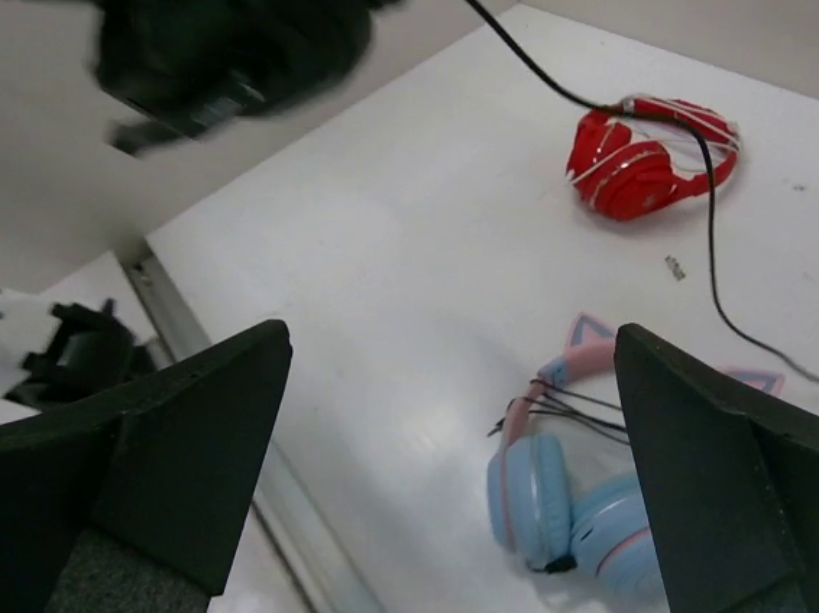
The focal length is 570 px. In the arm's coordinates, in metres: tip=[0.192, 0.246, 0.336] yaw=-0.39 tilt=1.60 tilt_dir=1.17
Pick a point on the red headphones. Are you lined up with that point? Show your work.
Red headphones: pixel (621, 168)
Spot straight below the gripper: (553, 579)
Gap right in the picture: about 0.099 m
Gap up in the picture: about 0.348 m
Picture right, in the arm's axes = (cos(yaw), sin(yaw)) = (cos(-0.39), sin(-0.39)) = (0.925, -0.380)
Picture up, in the arm's axes = (-sin(yaw), cos(yaw)) = (0.380, 0.925)
Move = gap right * picture right + gap up * picture up = 0.099 * (0.925, -0.380) + 0.348 * (0.380, 0.925) = (0.224, 0.284) m
New position = tip + move = (0.192, 0.246) + (0.224, 0.284) = (0.416, 0.530) m
Length of the move = sqrt(0.224^2 + 0.284^2) = 0.362 m
Lined up (within 0.02 m)? 0.362 >= 0.02, so no
